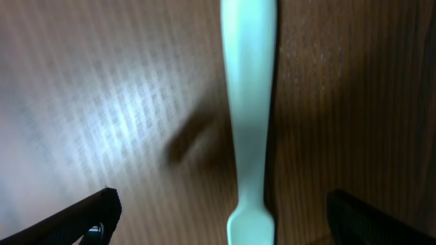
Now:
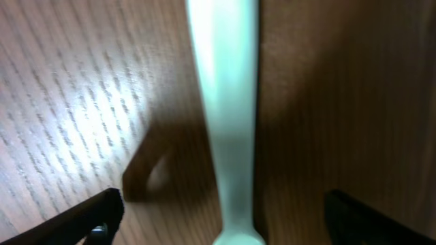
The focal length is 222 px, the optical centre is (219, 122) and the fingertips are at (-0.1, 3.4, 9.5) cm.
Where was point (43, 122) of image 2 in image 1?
[98, 104]
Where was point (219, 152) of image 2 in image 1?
[238, 138]
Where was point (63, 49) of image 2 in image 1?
[119, 47]
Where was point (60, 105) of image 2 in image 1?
[113, 91]
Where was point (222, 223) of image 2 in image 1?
[237, 200]
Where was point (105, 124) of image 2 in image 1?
[146, 108]
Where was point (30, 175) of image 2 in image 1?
[82, 149]
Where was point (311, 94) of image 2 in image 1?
[319, 90]
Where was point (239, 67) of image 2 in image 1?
[259, 66]
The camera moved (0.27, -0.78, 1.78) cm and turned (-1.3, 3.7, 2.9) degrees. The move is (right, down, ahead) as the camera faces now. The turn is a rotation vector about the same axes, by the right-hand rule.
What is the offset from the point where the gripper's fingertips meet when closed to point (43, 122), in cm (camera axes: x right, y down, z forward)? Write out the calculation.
Match in image 1: (98, 104)
Lens distortion: small
With the camera's turn undone = (98, 104) rotated by (1.3, -3.7, -2.9) degrees = (78, 105)
Disparity in x = 78 - 43 = 35 px
Pixels from centre = 78 - 219 = -141 px
Depth = (focal length × move right - pixels from centre × move ahead) / disparity = (222 × 0.27 - (-141) × 1.78) / 35 = (59.94 - (-250.98)) / 35 = 310.92 / 35 = 8.9 cm
Right of the camera ≈ -7.2 cm
Down from the camera ≈ 0.0 cm
From the fingertips = (right, down, depth) - fingertips = (-7.2, 0.0, 8.9) - (-0.1, 3.4, 9.5) = (-7.1, -3.4, -0.6) cm
Is that point where the fingertips would close? no
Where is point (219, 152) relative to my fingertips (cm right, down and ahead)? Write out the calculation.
Match in image 1: (238, 138)
Lens distortion: small
With the camera's turn undone = (238, 138) rotated by (1.3, -3.7, -2.9) degrees = (224, 132)
Disparity in y = 132 - 152 = -20 px
Pixels from centre = 132 - 122 = 10 px
Depth = (focal length × move down - pixels from centre × move ahead) / disparity = (222 × (-0.78) - 10 × 1.78) / (-20) = (-173.16 - 17.8) / (-20) = -190.96 / (-20) = 9.5 cm
Right of the camera = (x - centre x) × depth / focal length = (219 - 219) × 9.5 / 222 = 0.0 cm
Down from the camera = (y - centre y) × depth / focal length = (152 - 122) × 9.5 / 222 = 1.3 cm
From the fingertips = (right, down, depth) - fingertips = (0.0, 1.3, 9.5) - (-0.1, 3.4, 9.5) = (0.1, -2.1, 0.0) cm
Is that point where the fingertips would close? no
